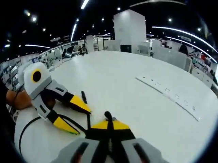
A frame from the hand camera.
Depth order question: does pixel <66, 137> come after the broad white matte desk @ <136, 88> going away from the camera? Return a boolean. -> false
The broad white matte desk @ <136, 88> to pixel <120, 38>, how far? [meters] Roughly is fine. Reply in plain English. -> I'd say 3.10 m.
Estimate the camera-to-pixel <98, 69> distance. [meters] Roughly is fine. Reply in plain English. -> The camera is 0.38 m from pixel <98, 69>.
